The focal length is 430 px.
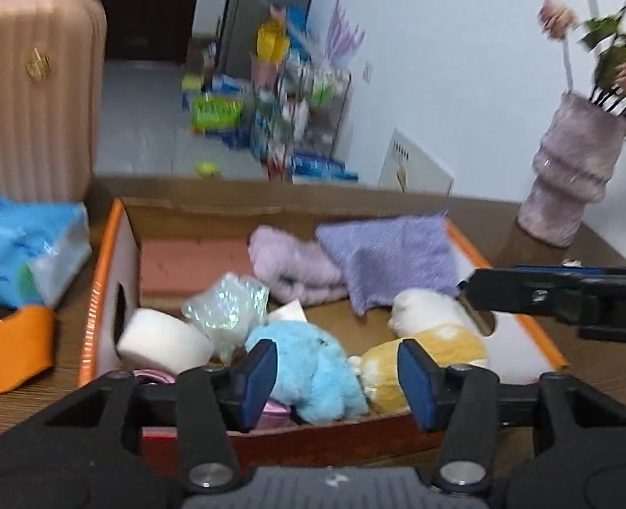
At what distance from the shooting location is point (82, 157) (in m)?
0.384

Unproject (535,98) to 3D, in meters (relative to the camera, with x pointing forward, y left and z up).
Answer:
(0.906, -0.540, 0.382)

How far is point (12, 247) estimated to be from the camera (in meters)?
0.287

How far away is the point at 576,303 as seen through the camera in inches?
4.93

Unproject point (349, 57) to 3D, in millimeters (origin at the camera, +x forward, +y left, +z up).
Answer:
(1916, -168, 945)

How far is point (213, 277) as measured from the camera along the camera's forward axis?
0.346 m

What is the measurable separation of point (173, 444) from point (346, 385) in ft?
0.405

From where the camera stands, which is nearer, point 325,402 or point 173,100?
point 325,402

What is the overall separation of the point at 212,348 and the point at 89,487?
0.220 meters

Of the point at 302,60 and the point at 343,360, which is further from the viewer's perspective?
the point at 302,60

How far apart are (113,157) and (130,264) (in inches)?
83.77

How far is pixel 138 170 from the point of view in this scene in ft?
6.845

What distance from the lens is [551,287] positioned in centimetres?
13.9

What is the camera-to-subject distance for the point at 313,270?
0.377 metres

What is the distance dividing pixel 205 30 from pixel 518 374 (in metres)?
4.492

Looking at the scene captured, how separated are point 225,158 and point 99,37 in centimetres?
207.3

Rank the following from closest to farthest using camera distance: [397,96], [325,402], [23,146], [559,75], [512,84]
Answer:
[325,402] → [23,146] → [559,75] → [512,84] → [397,96]

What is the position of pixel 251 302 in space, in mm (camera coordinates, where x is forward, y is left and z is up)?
(299, 43, -34)

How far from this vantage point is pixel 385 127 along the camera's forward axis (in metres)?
1.616

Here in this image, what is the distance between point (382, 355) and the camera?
0.294m

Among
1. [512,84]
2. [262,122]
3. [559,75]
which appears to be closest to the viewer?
[559,75]

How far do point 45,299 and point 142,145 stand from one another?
229.4 centimetres

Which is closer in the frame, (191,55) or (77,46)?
(77,46)
